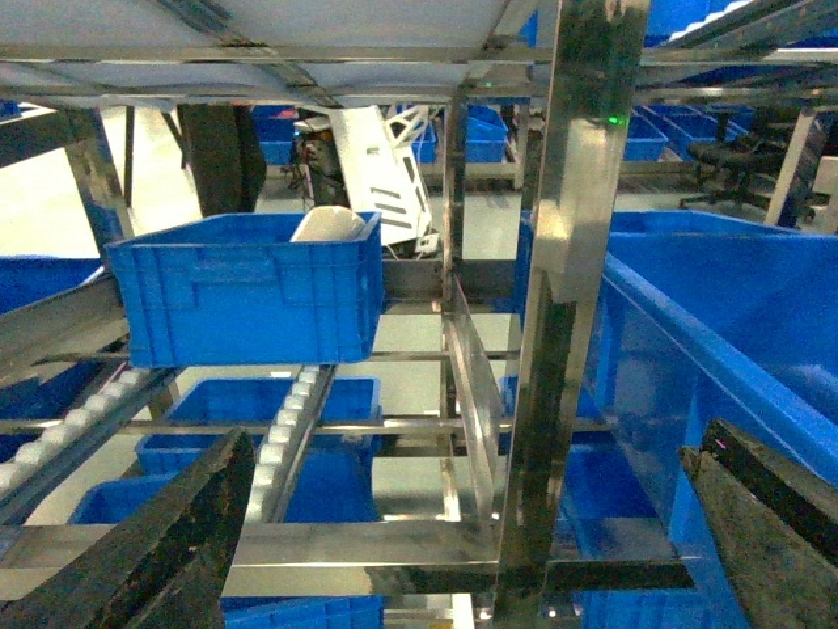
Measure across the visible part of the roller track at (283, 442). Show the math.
Actual span ≈ 4.4 cm
Edges: (266, 436), (306, 450)
Apparent span = sqrt((306 - 266)^2 + (450 - 436)^2) = 42 px
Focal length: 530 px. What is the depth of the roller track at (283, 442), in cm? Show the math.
Depth = focal length * actual span / apparent span = 530 * 4.4 / 42 = 55.5 cm
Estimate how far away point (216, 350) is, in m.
0.682
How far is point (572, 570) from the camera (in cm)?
39.9
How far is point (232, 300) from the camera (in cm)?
65.9
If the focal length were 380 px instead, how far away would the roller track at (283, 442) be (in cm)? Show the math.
Depth = focal length * actual span / apparent span = 380 * 4.4 / 42 = 39.8 cm
